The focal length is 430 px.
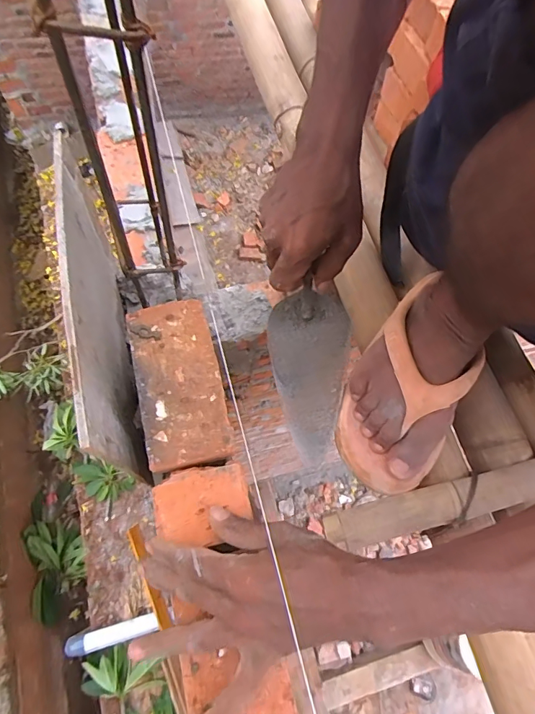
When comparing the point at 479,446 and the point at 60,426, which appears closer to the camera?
the point at 479,446

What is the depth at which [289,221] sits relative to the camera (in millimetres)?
364

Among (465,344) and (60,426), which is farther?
(60,426)

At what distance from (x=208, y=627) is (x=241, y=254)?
256.9 centimetres

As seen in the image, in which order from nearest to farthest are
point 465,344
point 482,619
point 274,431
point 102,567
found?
point 482,619 < point 465,344 < point 274,431 < point 102,567

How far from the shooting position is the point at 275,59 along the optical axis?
662 millimetres

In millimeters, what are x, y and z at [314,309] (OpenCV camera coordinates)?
(49, -49, 449)

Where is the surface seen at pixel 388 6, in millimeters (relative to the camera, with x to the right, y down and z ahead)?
(89, -257, 315)

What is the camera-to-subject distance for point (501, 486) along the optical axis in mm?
425

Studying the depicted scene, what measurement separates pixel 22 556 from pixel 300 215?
8.877 feet

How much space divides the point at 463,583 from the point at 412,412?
16.7 centimetres

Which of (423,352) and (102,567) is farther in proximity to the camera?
(102,567)

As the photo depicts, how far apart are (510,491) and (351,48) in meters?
0.41

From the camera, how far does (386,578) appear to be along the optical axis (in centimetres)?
28.6

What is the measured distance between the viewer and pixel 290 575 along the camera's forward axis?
298 mm

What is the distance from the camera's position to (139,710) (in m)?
2.15

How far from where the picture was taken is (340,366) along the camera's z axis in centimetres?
45.1

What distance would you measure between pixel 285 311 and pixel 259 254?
7.808 ft

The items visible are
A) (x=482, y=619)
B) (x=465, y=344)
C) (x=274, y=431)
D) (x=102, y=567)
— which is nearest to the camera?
(x=482, y=619)

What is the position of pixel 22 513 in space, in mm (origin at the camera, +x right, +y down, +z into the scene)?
(-1406, 901, 2467)

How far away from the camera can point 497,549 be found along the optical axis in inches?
10.66

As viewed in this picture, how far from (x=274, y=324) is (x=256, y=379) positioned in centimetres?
30.1

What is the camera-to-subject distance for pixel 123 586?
2304 mm
